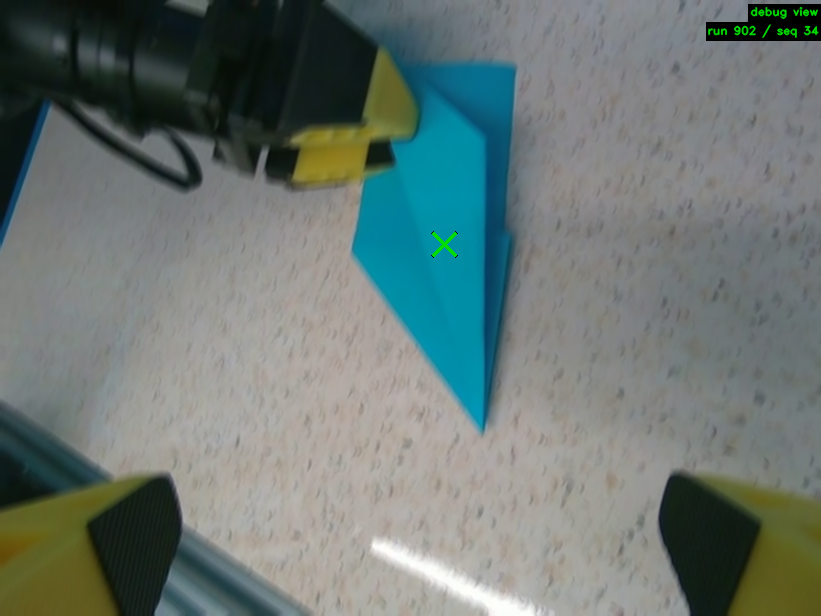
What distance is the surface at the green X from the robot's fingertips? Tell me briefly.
Distance is 6.5 inches.
